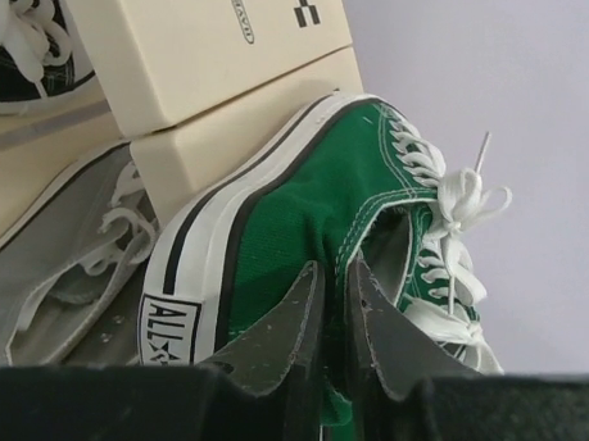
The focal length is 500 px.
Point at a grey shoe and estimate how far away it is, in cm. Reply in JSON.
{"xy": [26, 300], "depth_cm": 26.8}
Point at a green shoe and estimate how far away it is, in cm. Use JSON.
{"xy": [343, 185], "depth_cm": 18.0}
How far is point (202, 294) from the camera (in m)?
0.137
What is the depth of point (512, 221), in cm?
44.4
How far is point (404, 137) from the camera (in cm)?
24.1
